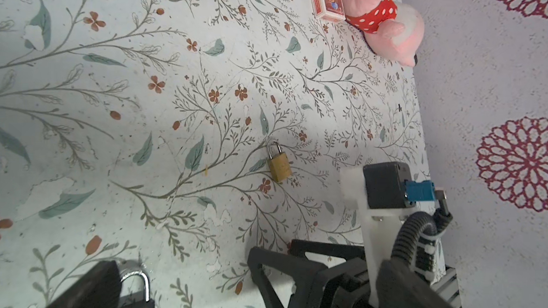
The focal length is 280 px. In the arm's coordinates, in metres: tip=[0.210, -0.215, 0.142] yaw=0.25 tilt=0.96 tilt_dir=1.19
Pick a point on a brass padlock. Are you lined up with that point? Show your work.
Brass padlock: pixel (279, 160)
Going straight down, the gripper lands at: (118, 236)
Error right in the image ≈ 0.155 m
Error up in the image ≈ 0.060 m
Image right, in the arm's axes = (cos(yaw), sin(yaw)) = (cos(0.25), sin(0.25)) = (0.969, 0.247)
Image up, in the arm's axes = (-sin(yaw), cos(yaw)) = (-0.247, 0.969)
Move = error right × image right + error up × image up = 0.155 × (0.969, 0.247) + 0.060 × (-0.247, 0.969) = (0.135, 0.096) m
Goal = tip + move = (0.210, -0.215) + (0.135, 0.096) = (0.345, -0.119) m
Distance to move = √(0.135² + 0.096²) = 0.166 m
Lined up (within 0.02 m)? 0.166 ≥ 0.02, so no
